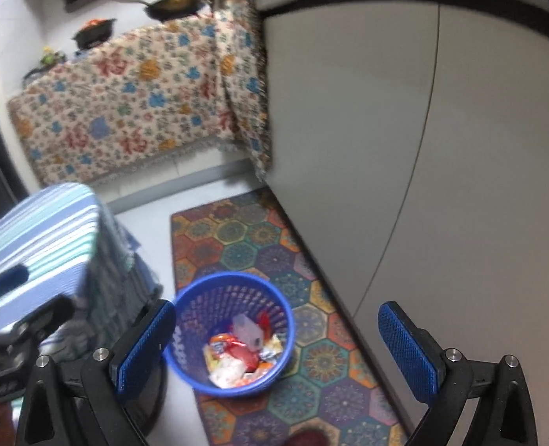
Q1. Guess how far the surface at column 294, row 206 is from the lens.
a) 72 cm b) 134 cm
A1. a) 72 cm

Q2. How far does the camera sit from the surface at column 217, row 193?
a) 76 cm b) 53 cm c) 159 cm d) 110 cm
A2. d) 110 cm

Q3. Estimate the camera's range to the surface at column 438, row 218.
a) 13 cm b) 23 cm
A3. b) 23 cm

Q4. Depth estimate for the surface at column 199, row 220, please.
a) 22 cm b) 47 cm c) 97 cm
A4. c) 97 cm

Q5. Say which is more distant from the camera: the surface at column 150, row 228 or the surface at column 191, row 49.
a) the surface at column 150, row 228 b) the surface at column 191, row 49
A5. a) the surface at column 150, row 228

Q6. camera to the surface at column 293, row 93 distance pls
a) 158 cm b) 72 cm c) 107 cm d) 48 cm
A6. d) 48 cm

